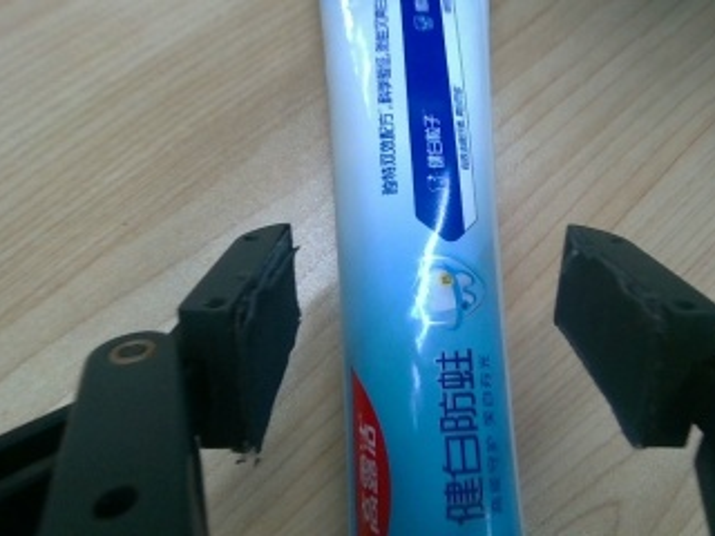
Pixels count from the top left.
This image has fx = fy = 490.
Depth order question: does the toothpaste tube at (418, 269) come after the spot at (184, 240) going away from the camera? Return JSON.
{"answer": false}
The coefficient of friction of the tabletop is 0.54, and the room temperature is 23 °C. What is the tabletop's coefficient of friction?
The tabletop's coefficient of friction is 0.54.
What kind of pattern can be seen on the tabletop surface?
It has a light wood-grain pattern of fine streaks.
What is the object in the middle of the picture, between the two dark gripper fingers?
It is a tube of toothpaste.
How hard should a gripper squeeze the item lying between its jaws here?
It should squeeze gently, because too much pressure could force out the contents.
